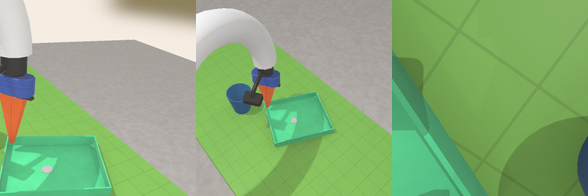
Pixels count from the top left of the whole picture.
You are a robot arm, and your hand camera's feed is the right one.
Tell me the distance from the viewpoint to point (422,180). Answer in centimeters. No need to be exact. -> 15 centimeters.
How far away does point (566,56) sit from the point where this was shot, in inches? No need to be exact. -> 6 inches.
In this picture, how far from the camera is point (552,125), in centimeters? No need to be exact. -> 15 centimeters.
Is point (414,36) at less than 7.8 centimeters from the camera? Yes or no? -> No.
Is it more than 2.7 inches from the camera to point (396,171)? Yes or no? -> Yes.
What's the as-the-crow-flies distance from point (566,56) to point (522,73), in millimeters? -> 24 millimeters.
